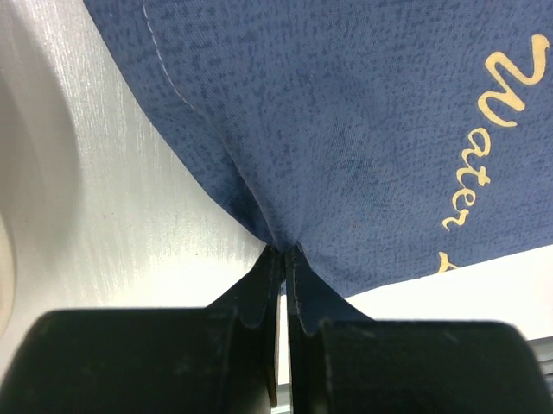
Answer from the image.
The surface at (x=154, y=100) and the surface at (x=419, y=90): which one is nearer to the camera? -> surface at (x=154, y=100)
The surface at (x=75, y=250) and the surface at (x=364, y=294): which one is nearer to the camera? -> surface at (x=75, y=250)
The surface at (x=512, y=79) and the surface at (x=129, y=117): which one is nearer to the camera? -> surface at (x=129, y=117)
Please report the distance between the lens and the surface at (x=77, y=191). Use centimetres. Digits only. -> 11.3
